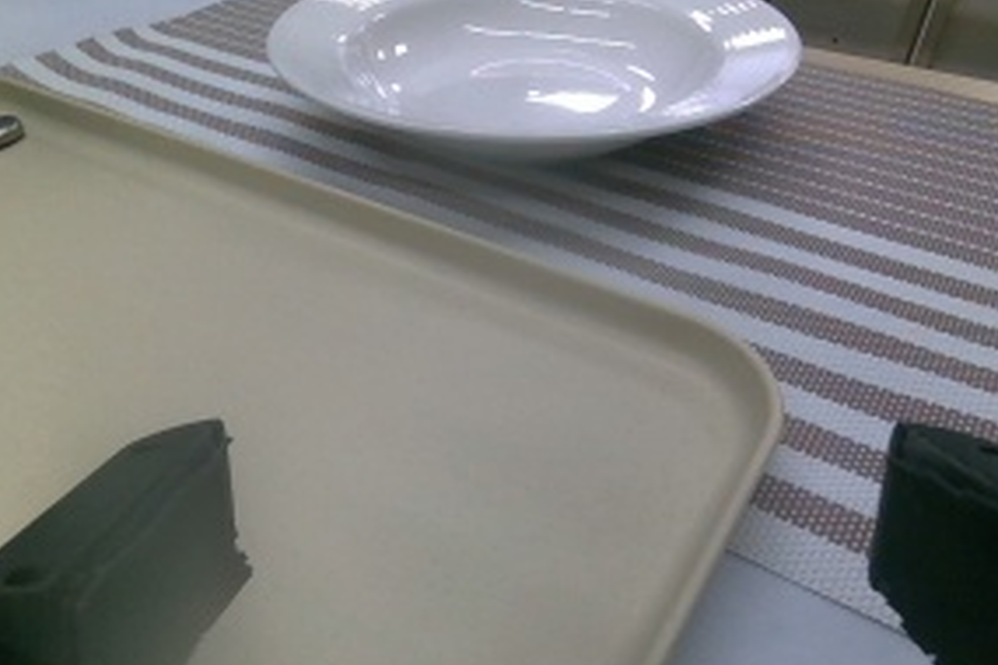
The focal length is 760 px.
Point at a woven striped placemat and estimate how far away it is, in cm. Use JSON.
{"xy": [863, 222], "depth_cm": 25.7}
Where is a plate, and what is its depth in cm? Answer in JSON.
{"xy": [506, 71], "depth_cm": 34.5}
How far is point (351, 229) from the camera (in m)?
0.246
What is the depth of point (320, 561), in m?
0.161
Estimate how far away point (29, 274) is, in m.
0.236
